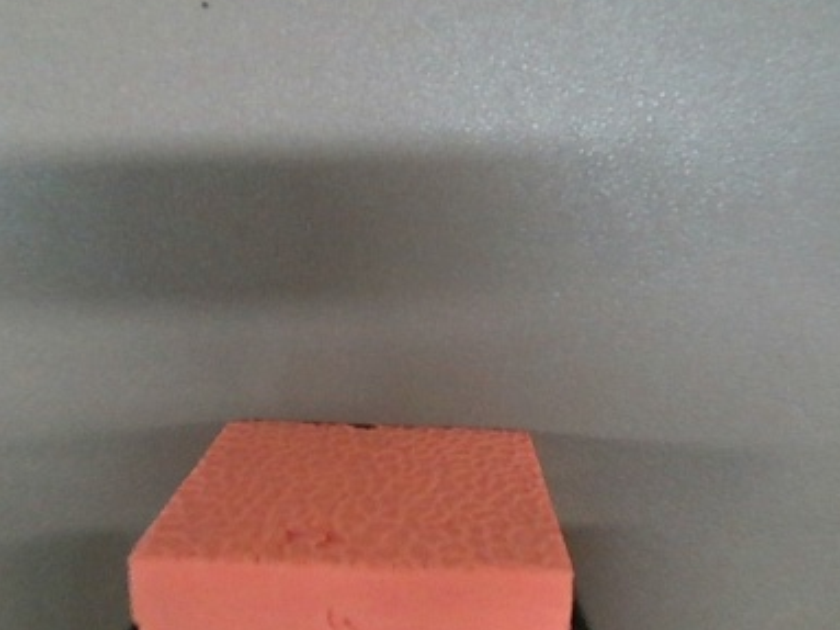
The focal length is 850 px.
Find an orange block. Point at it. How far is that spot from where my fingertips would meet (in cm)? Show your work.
Where the fingertips would meet: at (367, 595), depth ~ 16.4 cm
Orange block: at (354, 595), depth ~ 11.5 cm
Ahead = object depth - fingertip depth = 11.5 - 16.4 = -4.9 cm
Right of the fingertips ~ 0.1 cm
Down from the fingertips ~ -1.8 cm
Distance = sqrt(ahead**2 + right**2 + down**2) = sqrt((-4.9)**2 + 0.1**2 + (-1.8)**2) = 5.2 cm
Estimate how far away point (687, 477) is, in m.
0.167
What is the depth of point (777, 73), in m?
0.157
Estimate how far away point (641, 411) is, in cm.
16.6
